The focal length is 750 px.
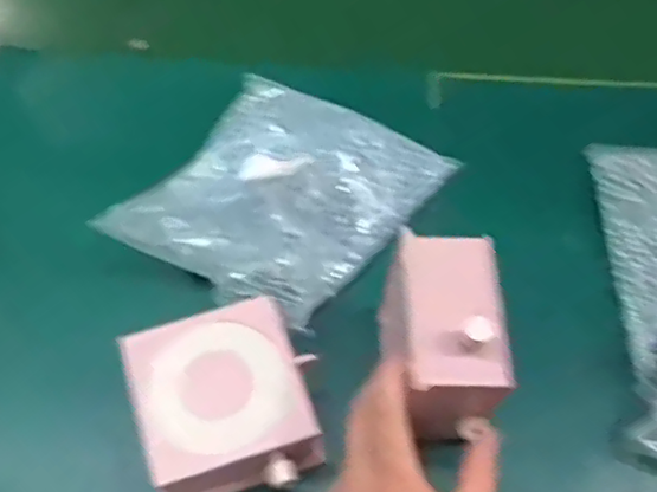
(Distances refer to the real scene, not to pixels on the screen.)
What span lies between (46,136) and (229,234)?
0.21 m

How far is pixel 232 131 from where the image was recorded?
601 mm

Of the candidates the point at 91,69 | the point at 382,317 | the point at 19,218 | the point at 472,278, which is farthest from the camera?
the point at 91,69

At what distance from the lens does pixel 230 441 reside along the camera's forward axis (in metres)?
0.45

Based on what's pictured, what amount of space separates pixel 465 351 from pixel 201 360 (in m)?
0.17

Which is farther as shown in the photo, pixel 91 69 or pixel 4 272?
pixel 91 69

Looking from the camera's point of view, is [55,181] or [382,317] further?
[55,181]

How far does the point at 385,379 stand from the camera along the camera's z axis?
0.42 metres

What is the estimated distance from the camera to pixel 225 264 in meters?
0.55

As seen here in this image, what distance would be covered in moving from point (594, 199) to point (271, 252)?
0.26 m

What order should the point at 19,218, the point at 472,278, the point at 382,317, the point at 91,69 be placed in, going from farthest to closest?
the point at 91,69, the point at 19,218, the point at 382,317, the point at 472,278

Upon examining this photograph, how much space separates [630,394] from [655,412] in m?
0.02

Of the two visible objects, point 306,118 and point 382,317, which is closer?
point 382,317

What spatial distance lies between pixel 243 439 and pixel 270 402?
28 millimetres

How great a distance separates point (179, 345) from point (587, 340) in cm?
30.0

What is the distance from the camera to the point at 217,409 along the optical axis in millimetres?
461

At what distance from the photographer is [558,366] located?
0.57 meters

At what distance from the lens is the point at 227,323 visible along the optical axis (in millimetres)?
483

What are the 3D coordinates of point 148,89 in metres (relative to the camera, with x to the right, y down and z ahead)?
(-0.160, -0.139, 0.664)

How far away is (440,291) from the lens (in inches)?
17.61

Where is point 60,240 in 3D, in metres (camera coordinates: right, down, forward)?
(-0.217, -0.004, 0.598)

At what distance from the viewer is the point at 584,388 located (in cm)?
55.6

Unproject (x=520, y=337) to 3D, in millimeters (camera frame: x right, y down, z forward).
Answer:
(154, 74, 606)
